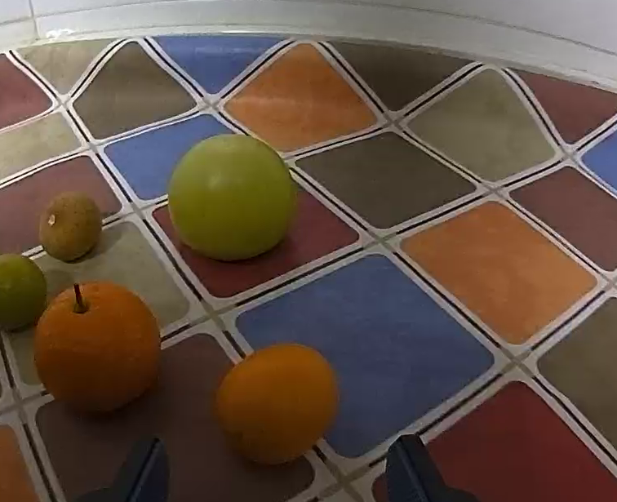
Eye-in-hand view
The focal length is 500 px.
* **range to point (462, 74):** 27.7 cm
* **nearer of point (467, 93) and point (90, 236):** point (90, 236)
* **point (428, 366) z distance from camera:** 16.6 cm
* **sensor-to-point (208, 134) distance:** 27.9 cm
